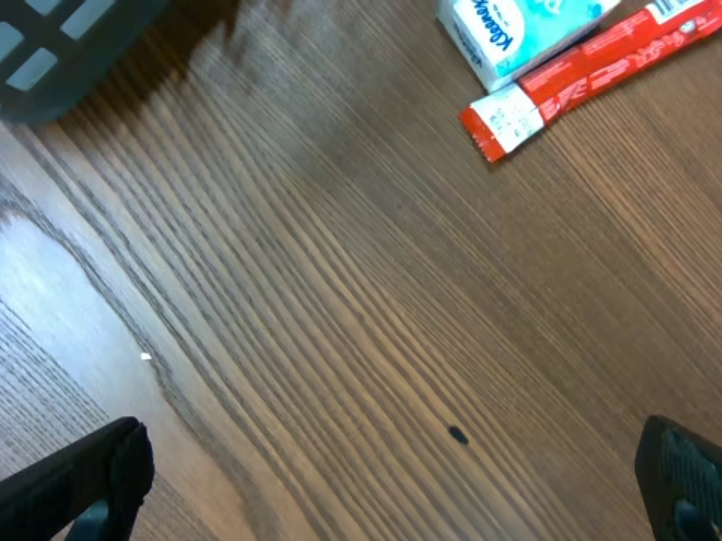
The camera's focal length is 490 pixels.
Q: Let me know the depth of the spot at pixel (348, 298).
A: about 25.8 cm
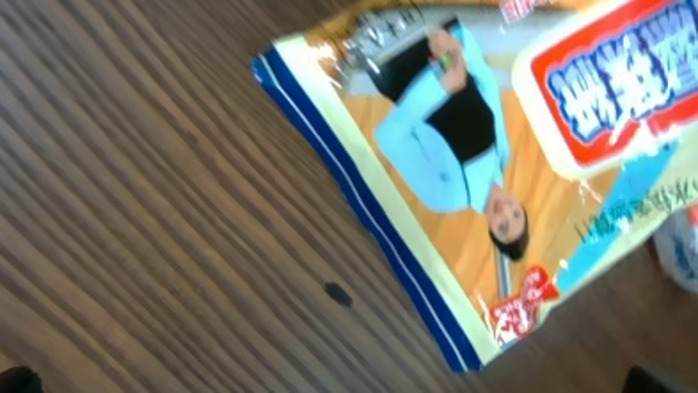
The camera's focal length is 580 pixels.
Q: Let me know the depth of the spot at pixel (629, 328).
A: about 25.6 cm
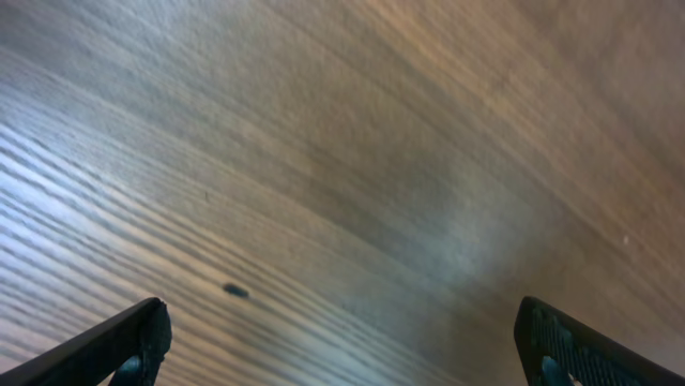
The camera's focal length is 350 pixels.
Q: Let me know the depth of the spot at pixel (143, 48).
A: about 13.6 cm
